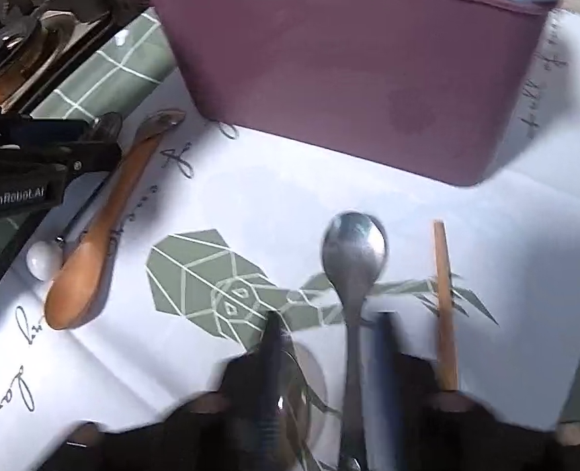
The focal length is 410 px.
(1) Quick one: depth of the spot at pixel (115, 236)?
A: 0.568 m
B: 0.350 m
C: 0.215 m
D: 0.923 m
Solution: C
(2) Quick one: depth of the spot at pixel (441, 158)?
A: 0.181 m
B: 0.084 m
Solution: A
(3) Quick one: depth of the spot at pixel (77, 209)?
A: 0.077 m
B: 0.230 m
C: 0.133 m
D: 0.045 m
Solution: B
(4) Quick one: depth of the spot at pixel (126, 336)?
A: 0.473 m
B: 0.754 m
C: 0.186 m
D: 0.296 m
Solution: C
(5) Quick one: depth of the spot at pixel (492, 1)?
A: 0.149 m
B: 0.073 m
C: 0.212 m
D: 0.104 m
Solution: D
